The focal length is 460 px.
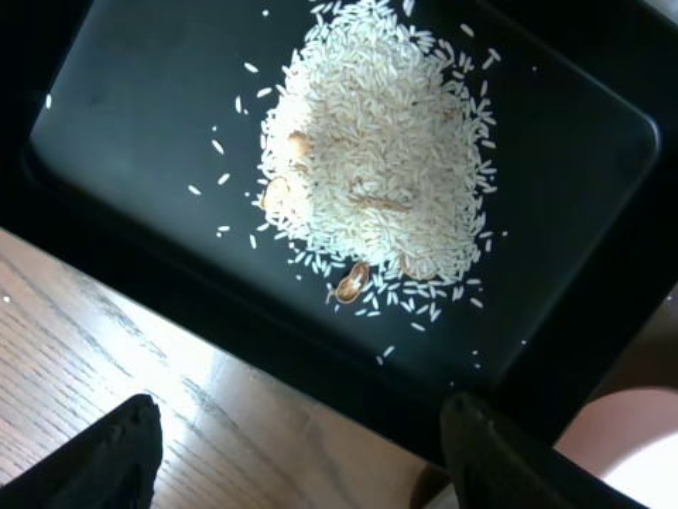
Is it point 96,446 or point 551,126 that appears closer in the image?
point 96,446

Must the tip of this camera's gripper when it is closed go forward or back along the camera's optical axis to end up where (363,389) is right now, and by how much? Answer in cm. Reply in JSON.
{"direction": "forward", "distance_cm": 11.8}

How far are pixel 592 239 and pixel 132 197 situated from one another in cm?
21.3

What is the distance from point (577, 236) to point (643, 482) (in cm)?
13.0

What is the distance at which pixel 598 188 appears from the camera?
0.220m

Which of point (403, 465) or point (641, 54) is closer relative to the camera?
point (641, 54)

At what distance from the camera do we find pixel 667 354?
239mm

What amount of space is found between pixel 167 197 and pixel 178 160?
17mm

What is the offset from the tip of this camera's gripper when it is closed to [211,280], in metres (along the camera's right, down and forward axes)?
(-0.050, -0.022, 0.114)

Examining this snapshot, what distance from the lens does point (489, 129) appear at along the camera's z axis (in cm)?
20.9

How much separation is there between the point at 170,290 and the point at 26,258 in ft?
0.251

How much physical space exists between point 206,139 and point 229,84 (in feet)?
0.083

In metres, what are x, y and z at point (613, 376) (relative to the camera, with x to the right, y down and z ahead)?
(0.136, 0.061, 0.239)

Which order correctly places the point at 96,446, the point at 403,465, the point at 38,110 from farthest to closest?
the point at 403,465
the point at 38,110
the point at 96,446

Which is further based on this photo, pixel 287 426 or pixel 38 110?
pixel 287 426

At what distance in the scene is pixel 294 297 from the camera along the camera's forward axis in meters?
0.214

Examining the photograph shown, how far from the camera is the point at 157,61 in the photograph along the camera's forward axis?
189mm

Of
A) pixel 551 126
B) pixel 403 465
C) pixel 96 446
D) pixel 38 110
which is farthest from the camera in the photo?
pixel 403 465

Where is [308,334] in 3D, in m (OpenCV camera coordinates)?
(-0.015, 0.038, 0.218)

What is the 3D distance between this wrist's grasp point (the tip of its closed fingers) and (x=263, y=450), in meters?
0.154

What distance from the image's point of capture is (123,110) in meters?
0.192

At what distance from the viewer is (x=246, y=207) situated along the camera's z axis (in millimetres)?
204

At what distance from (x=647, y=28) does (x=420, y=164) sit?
0.092 metres

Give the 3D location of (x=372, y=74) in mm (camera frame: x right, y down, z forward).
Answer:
(13, -75, 194)

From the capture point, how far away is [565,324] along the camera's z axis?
0.221 m

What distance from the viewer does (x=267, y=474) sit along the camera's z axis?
0.234m

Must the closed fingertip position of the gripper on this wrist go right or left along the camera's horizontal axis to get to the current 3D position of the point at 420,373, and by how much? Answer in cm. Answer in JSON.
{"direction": "right", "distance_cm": 4.8}
